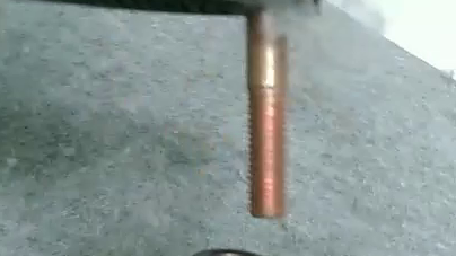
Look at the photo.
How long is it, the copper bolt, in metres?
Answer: 0.048 m
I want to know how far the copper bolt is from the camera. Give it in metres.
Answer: 0.122 m
